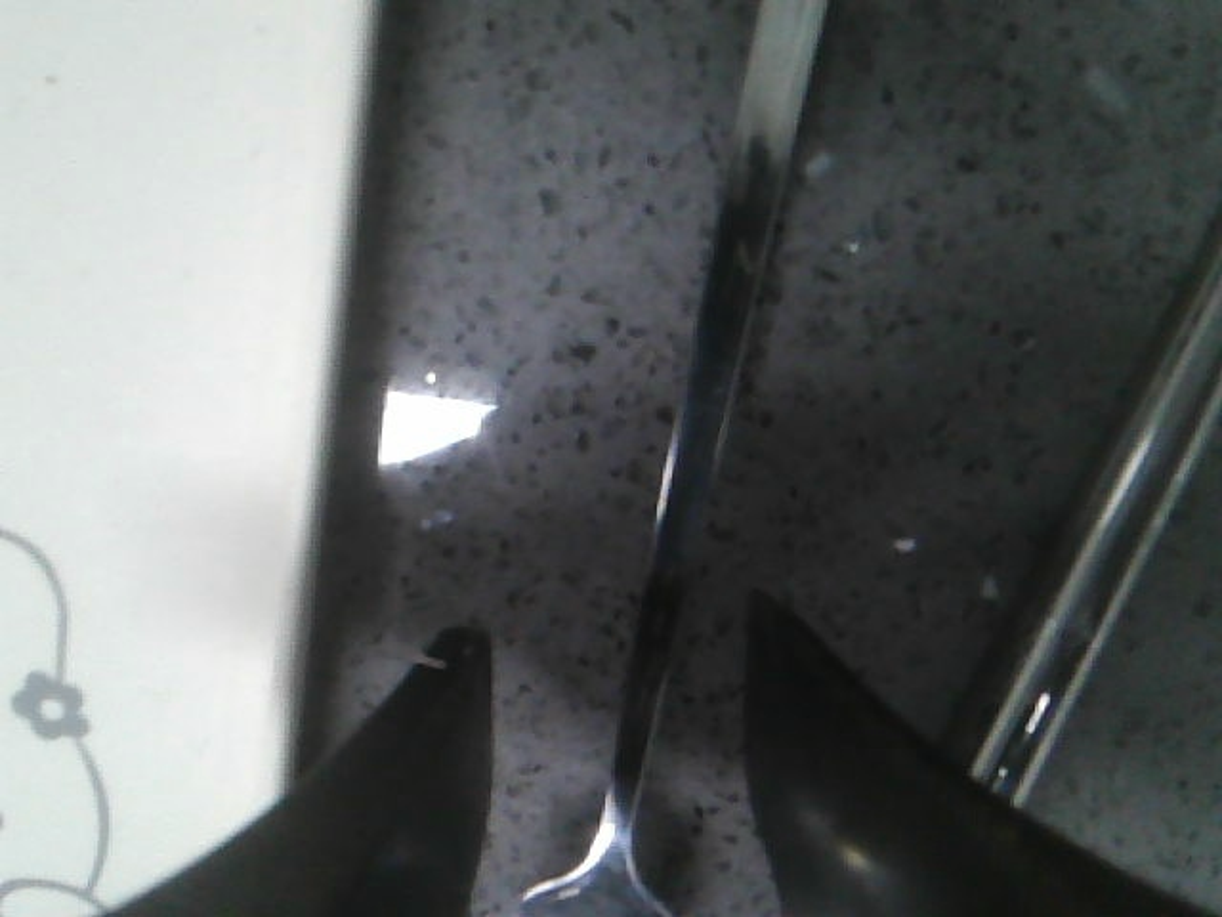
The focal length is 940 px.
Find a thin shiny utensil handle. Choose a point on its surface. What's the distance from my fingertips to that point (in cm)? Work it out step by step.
Where the fingertips would meet: pixel (629, 694), depth ~ 11.7 cm
Thin shiny utensil handle: pixel (1020, 698), depth ~ 14.0 cm
Forward = object depth - fingertip depth = 14.0 - 11.7 = 2.3 cm
Right of the fingertips ~ 5.9 cm
Down from the fingertips ~ 0.7 cm
Straight-line distance = sqrt(forward**2 + right**2 + down**2) = sqrt(2.3**2 + 5.9**2 + 0.7**2) = 6.4 cm
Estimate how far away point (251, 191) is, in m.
0.13
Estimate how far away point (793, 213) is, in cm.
12.9
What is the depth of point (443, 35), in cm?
12.7
